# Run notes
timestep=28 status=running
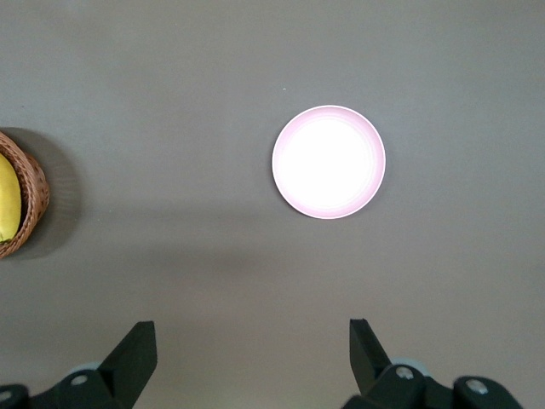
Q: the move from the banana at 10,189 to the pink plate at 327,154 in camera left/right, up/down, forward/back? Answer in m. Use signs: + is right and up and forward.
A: 0.545, 0.064, 0.028
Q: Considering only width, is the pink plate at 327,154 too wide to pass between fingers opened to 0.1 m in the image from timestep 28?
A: Yes
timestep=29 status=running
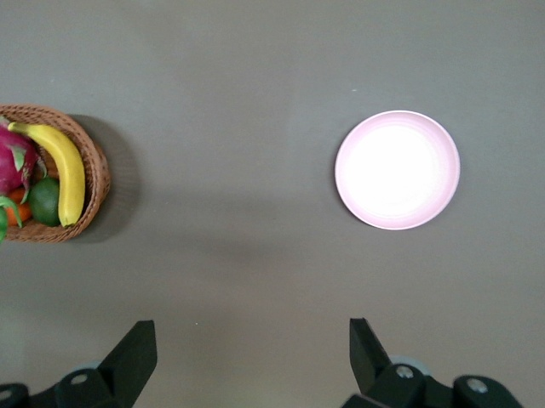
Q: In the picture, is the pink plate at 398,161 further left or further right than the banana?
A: right
